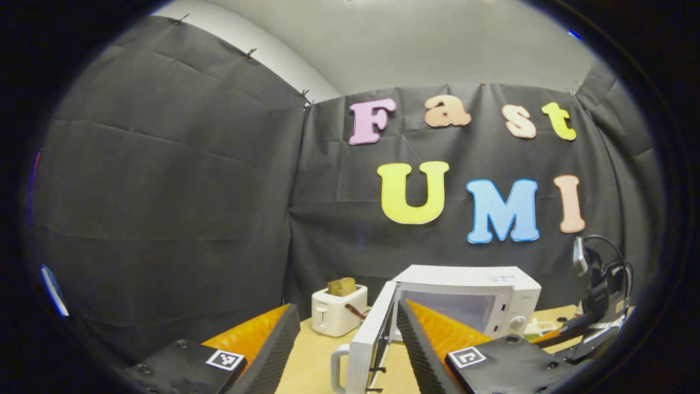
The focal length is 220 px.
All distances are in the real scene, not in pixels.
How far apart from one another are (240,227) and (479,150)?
3.935 feet

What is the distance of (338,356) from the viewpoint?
25.2 centimetres

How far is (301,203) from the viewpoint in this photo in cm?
115.3

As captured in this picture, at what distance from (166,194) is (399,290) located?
85.7cm

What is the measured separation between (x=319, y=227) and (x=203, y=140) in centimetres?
74.7

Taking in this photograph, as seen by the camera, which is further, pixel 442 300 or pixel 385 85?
pixel 385 85

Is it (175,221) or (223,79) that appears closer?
(175,221)

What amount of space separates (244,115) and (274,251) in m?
0.82

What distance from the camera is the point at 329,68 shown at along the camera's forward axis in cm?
246.4

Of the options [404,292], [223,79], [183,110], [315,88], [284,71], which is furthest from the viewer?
[315,88]

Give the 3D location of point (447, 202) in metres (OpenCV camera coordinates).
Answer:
(0.446, 0.023, 0.894)

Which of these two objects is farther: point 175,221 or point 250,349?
point 175,221

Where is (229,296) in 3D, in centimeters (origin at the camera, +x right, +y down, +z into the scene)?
(-52.2, 47.2, 70.6)

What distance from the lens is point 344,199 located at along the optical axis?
1.08 metres

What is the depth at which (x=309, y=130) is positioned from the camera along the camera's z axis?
4.412ft

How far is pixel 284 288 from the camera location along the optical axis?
3.435 feet

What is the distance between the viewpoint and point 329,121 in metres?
1.31

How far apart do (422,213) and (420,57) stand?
229.4 centimetres

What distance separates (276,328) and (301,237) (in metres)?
1.05

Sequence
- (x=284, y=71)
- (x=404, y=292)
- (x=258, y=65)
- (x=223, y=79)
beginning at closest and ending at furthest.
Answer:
1. (x=404, y=292)
2. (x=223, y=79)
3. (x=258, y=65)
4. (x=284, y=71)

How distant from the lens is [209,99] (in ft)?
2.39

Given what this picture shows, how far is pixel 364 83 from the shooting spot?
8.766 ft

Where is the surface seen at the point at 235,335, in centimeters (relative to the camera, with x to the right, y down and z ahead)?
(-6.3, 8.4, 7.9)
